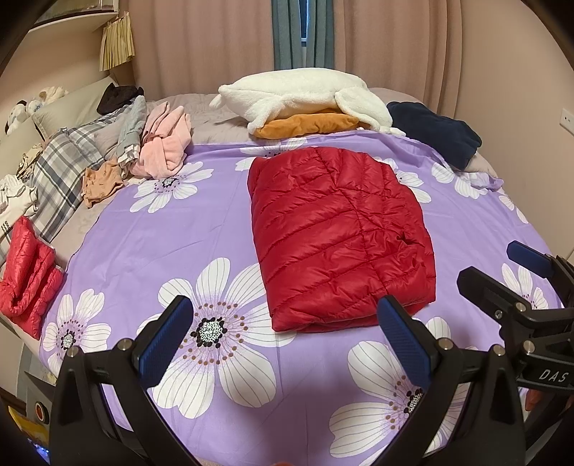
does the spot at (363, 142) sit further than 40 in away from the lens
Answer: no
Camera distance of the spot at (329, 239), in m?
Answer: 0.240
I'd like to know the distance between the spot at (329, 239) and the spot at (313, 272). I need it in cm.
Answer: 4.1
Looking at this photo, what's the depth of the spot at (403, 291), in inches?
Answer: 7.8
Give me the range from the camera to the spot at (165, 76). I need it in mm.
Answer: 1018
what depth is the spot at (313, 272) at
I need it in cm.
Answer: 22.5
